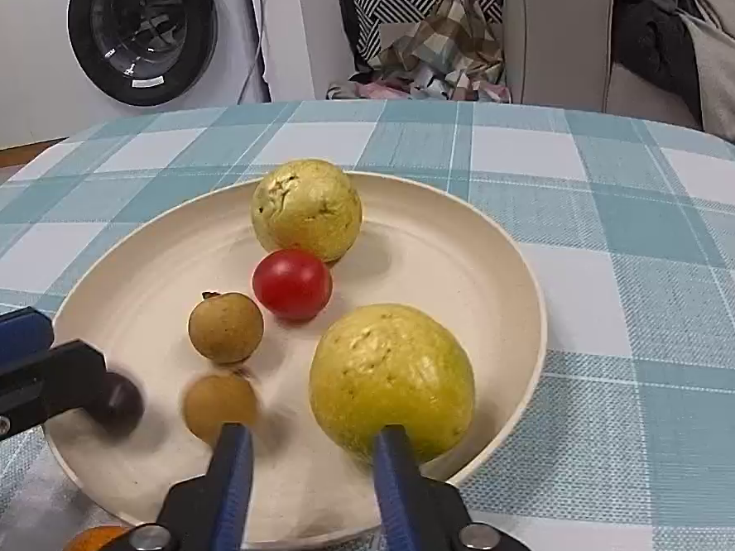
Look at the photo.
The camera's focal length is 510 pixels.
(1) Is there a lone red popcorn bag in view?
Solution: no
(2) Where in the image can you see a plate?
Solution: 525,293
